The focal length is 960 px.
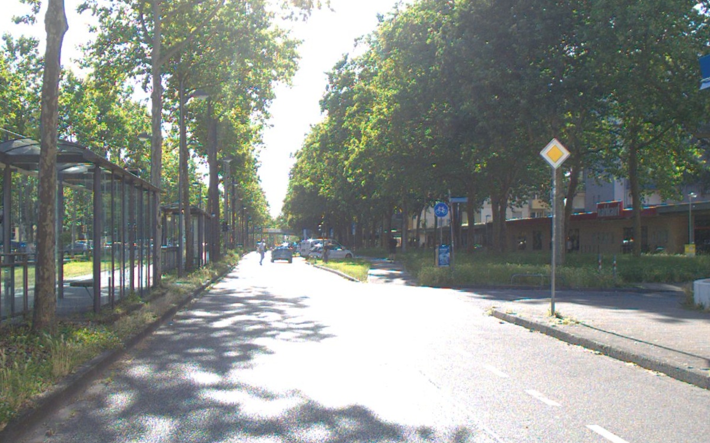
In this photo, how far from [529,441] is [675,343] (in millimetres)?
6902

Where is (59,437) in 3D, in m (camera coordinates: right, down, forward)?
(-2.35, 1.64, 7.44)

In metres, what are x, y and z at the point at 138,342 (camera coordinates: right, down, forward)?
(-3.14, 1.68, 13.73)

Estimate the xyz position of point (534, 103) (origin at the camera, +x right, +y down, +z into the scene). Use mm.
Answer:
(7353, -4656, 40281)

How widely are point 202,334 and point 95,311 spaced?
1.83m

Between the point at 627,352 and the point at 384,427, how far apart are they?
20.6ft

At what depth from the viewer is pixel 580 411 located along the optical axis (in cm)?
907

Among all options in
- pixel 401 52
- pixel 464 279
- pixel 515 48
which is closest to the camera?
pixel 464 279

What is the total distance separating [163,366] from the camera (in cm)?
1166

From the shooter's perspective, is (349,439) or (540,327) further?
(540,327)

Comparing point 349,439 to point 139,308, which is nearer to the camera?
point 349,439

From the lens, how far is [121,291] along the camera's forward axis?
1710cm

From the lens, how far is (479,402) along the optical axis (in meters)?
9.54

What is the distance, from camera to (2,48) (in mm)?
59466

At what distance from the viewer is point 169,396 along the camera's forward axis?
9.59 metres

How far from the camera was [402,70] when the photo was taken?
5266cm

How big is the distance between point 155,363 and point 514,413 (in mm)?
5003

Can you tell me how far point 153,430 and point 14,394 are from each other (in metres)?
1.19

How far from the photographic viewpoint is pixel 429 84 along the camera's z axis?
48827 mm

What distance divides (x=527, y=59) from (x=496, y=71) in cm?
612

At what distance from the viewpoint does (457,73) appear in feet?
139

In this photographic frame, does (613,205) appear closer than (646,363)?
No

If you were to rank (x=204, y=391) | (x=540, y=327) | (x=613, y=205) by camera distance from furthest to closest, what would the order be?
(x=613, y=205), (x=540, y=327), (x=204, y=391)
